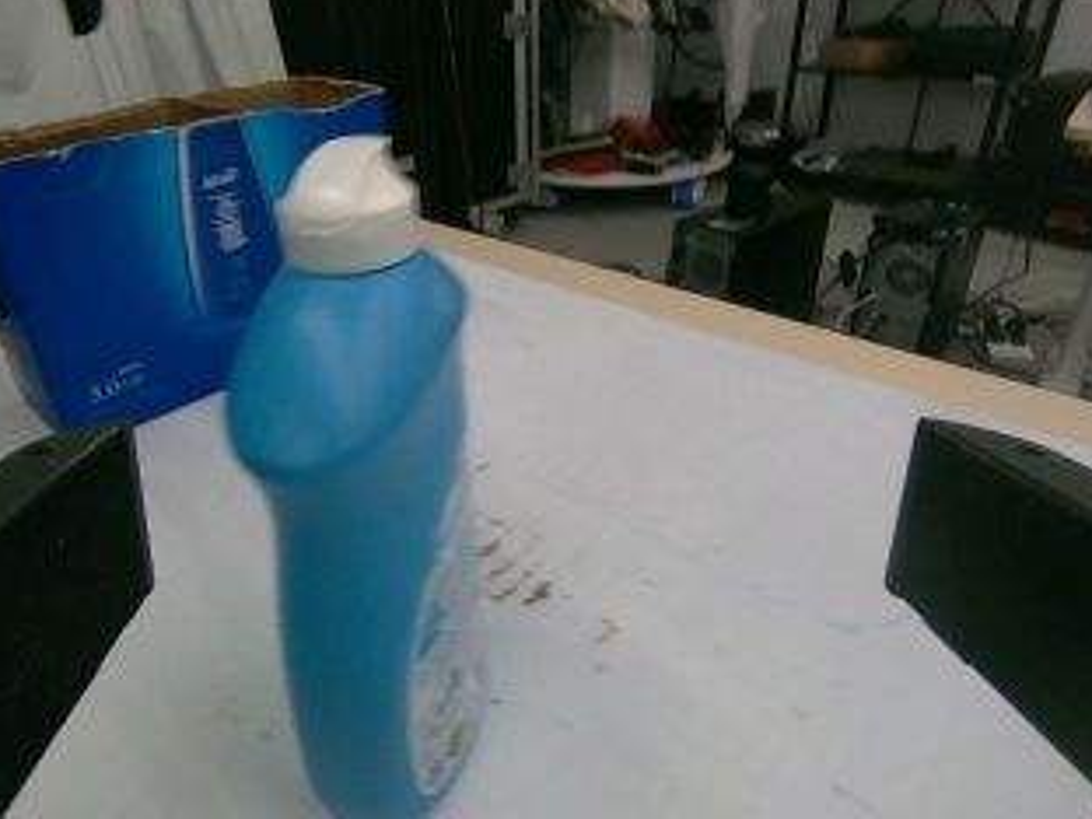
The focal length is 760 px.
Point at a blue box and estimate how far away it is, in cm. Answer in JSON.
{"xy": [106, 204], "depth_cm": 40.2}
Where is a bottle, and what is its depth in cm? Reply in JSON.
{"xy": [348, 372], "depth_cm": 16.7}
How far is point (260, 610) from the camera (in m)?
0.322
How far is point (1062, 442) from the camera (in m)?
0.398
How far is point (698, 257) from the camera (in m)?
1.594
